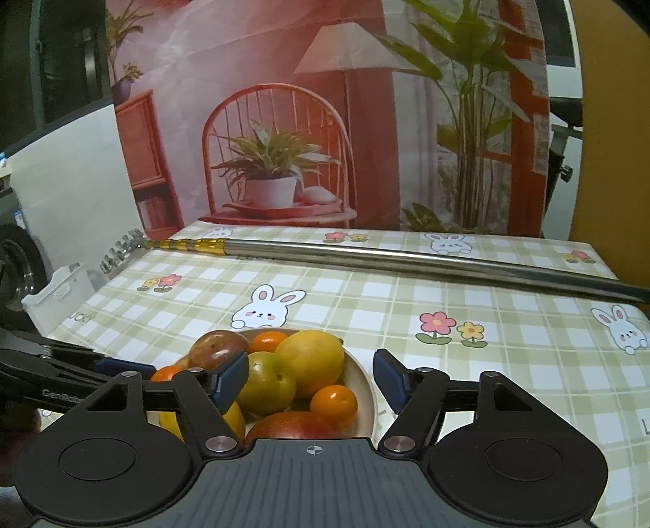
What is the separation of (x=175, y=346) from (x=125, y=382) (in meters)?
0.282

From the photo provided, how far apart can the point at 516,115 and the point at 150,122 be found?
0.988 m

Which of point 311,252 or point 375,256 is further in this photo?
point 311,252

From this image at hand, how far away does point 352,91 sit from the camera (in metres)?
0.586

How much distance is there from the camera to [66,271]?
105.5 cm

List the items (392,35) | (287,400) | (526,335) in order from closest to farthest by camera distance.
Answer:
(287,400)
(526,335)
(392,35)

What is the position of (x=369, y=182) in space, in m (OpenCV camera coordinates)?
(0.141, -0.246, 0.704)

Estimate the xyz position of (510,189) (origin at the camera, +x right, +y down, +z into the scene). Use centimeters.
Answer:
(47.4, -22.6, 58.9)

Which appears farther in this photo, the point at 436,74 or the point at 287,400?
the point at 436,74

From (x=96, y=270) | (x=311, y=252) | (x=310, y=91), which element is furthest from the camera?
(x=96, y=270)

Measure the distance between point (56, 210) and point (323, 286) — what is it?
148.3cm

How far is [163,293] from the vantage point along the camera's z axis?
0.439m

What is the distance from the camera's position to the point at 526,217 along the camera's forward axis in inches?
23.86

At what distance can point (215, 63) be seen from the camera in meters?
0.602

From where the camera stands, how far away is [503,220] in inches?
24.84

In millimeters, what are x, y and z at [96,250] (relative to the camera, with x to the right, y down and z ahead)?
(-1071, -165, 1225)

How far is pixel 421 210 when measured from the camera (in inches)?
27.63

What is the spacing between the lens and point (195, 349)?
0.242 metres

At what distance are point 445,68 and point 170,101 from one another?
0.722 meters

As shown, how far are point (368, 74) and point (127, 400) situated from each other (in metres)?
0.719

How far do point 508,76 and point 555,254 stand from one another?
41.8 cm

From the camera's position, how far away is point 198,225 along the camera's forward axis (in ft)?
2.362

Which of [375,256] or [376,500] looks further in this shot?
[375,256]
